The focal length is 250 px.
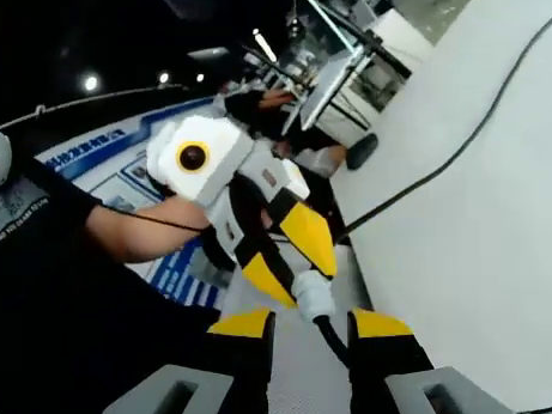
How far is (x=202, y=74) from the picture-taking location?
12.427 ft

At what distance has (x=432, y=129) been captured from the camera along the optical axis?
34.9 centimetres

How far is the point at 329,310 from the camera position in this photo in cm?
11.5

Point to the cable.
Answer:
(333, 341)

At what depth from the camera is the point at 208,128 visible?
18.3 cm

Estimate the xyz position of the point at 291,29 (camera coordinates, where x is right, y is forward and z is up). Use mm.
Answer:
(231, 4196, 3572)

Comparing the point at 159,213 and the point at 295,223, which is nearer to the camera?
the point at 295,223

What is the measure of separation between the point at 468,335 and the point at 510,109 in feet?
0.906

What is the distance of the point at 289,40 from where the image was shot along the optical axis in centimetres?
436.6

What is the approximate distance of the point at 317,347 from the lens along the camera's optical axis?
0.274 meters

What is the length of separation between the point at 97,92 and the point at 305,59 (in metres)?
3.756

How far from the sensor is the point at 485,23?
0.287 meters

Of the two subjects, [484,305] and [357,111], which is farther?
[357,111]

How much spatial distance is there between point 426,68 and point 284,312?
0.608m

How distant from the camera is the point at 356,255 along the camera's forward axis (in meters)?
0.413

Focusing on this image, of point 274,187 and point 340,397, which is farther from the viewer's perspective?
point 340,397

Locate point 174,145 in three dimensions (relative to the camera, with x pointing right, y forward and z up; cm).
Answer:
(-7.9, 17.9, 4.6)

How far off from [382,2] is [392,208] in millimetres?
5497
